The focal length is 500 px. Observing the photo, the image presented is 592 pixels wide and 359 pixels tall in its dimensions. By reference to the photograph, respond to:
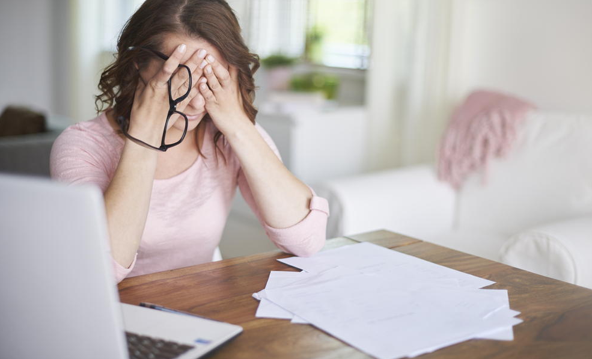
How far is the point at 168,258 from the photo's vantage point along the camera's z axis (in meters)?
1.05

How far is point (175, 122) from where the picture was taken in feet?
3.21

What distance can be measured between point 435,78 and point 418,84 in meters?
0.08

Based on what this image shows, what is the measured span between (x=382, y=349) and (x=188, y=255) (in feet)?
1.95

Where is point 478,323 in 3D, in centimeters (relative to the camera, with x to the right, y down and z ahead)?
(24, 18, 65)

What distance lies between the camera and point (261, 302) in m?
0.71

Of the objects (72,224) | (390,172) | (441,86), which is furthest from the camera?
(441,86)

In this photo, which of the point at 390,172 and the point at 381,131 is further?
the point at 381,131

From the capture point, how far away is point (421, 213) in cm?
189

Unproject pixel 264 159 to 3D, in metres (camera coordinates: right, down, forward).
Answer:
(-0.06, -0.04, 0.98)

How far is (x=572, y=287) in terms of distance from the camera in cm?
79

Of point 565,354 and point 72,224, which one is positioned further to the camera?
point 565,354

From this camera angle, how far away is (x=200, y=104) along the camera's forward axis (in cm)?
95

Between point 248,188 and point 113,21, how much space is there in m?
3.66

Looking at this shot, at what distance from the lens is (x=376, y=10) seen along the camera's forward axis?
7.60ft

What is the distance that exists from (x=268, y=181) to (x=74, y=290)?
0.56m

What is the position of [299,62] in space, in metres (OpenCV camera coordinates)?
(0.02, -0.71, 3.06)

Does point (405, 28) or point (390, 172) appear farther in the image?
point (405, 28)

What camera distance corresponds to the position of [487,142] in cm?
189

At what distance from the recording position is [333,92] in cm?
269

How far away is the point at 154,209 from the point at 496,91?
60.4 inches

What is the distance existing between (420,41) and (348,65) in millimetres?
640

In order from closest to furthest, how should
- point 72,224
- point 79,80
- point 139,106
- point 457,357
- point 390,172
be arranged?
point 72,224, point 457,357, point 139,106, point 390,172, point 79,80
